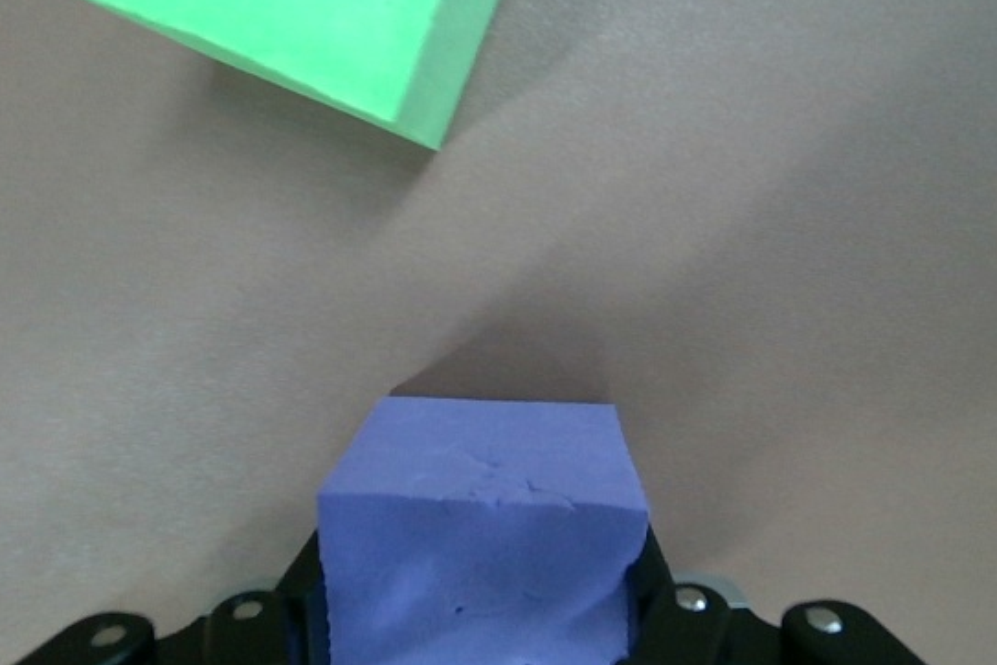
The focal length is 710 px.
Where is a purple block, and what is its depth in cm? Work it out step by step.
Location: (485, 520)
Edges: (322, 554), (636, 554)
Span in the image = 636 - 322 = 314 px
True span ≈ 5.5 cm
Distance from the camera = focal length · true span / span in the image = 710 · 5.5 / 314 = 12.4 cm
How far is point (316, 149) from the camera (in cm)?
17.6
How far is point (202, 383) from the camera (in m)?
0.183
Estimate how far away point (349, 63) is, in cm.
11.7
